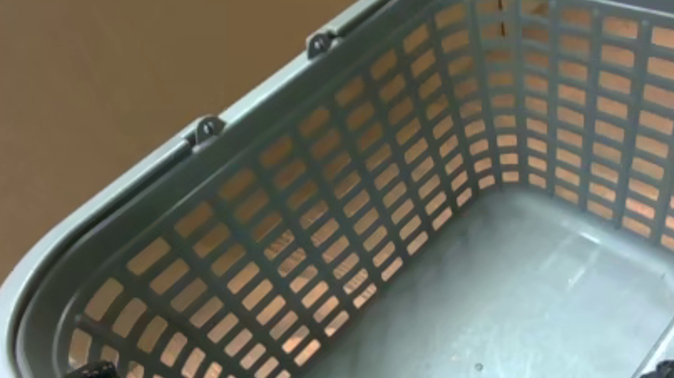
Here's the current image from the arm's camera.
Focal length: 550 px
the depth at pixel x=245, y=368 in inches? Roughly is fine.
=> 18 inches
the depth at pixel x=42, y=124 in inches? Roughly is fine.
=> 18 inches
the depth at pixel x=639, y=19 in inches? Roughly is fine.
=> 13 inches
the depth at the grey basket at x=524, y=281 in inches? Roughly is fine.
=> 19 inches
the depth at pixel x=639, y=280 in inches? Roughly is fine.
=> 18 inches
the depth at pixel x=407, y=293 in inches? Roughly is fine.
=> 20 inches
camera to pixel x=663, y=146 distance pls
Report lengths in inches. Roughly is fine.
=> 16 inches
